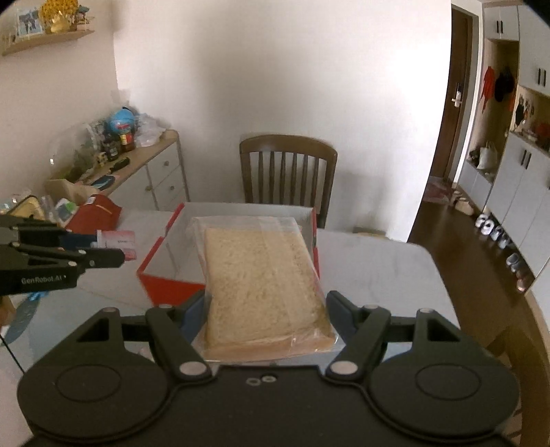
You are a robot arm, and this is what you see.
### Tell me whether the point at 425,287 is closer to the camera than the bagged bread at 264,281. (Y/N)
N

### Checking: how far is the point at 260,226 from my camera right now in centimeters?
17.7 centimeters

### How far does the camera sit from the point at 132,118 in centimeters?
106.5 centimeters

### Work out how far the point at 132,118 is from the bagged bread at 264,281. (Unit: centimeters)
130.3 centimeters

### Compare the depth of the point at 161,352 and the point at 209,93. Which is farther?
the point at 209,93

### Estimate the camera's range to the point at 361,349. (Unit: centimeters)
6.4 centimeters

